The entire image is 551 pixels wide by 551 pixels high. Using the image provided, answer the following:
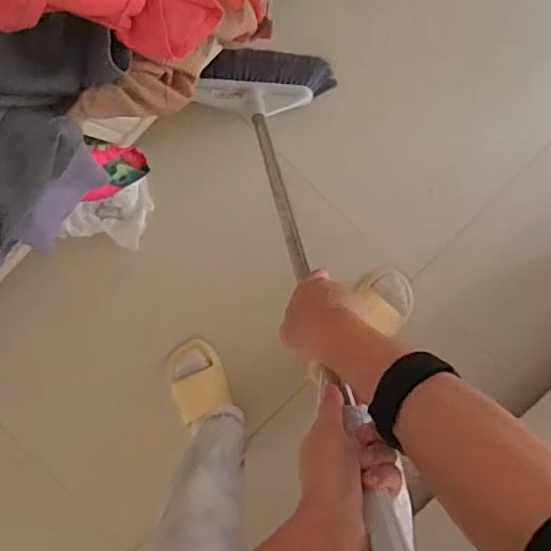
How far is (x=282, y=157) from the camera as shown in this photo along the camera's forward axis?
41.69 inches

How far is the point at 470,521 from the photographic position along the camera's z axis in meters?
0.36

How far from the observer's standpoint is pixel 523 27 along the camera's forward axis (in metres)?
1.01

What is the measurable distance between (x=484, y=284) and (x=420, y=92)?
1.220 feet

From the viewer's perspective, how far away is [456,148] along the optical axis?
1.06 m

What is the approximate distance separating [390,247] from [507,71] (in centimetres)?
39.1

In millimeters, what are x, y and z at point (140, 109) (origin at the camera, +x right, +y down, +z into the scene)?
(-131, -162, 520)

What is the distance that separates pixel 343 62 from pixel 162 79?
1.905 feet

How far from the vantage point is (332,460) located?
431mm

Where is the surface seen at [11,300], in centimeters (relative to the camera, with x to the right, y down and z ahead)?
(-54.2, 4.7, 113.2)

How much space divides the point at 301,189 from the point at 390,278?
0.763ft

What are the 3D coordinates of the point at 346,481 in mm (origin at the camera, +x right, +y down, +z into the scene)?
(47, 140, 423)

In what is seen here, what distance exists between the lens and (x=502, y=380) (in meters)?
1.05

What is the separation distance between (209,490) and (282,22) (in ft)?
2.53

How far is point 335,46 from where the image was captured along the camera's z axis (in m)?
1.00

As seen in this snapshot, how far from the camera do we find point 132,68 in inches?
19.26

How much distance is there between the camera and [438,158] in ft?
3.48
